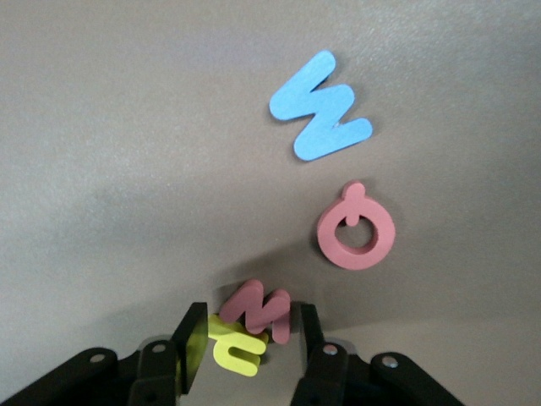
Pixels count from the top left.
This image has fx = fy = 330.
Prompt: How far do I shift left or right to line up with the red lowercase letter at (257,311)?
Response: right 0.1 inches

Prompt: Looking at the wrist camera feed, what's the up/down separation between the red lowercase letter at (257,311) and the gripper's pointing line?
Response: up 0.5 inches

